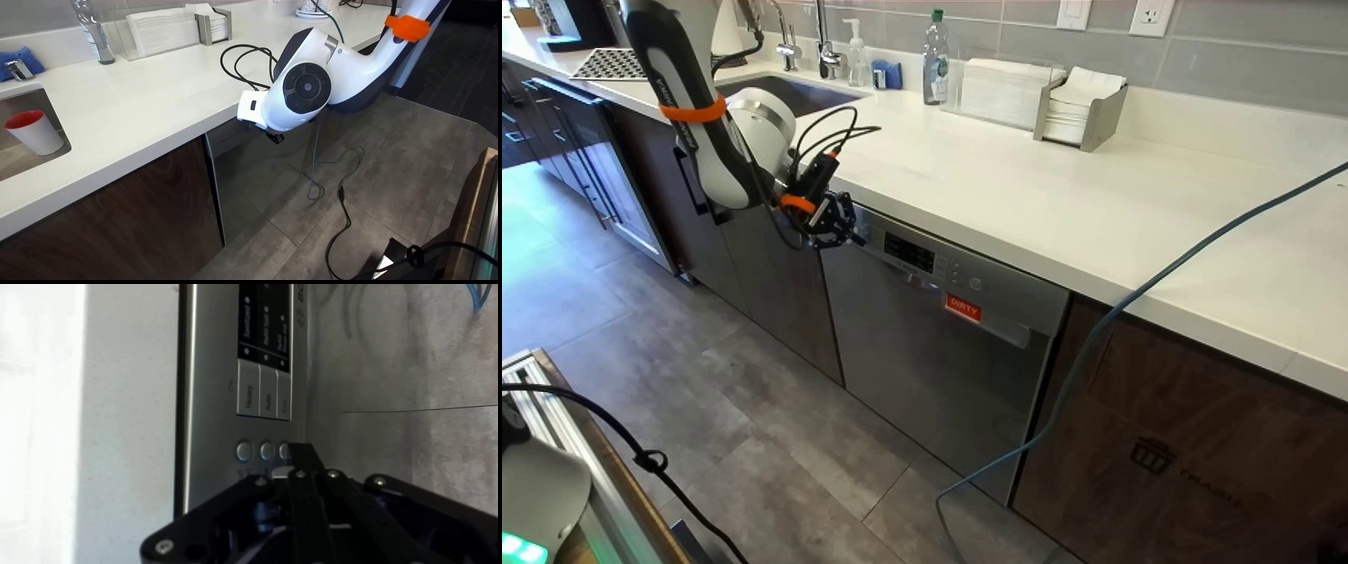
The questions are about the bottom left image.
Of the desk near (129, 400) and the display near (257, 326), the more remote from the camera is the display.
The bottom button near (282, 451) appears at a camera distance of 17.2 centimetres.
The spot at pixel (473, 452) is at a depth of 72.6 centimetres.
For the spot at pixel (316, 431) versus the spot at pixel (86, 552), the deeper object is the spot at pixel (316, 431).
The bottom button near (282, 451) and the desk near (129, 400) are 9.6 centimetres apart.
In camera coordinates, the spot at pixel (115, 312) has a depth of 10.3 centimetres.
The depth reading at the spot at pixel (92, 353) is 9.6 centimetres.
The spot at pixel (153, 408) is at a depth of 11.3 centimetres.
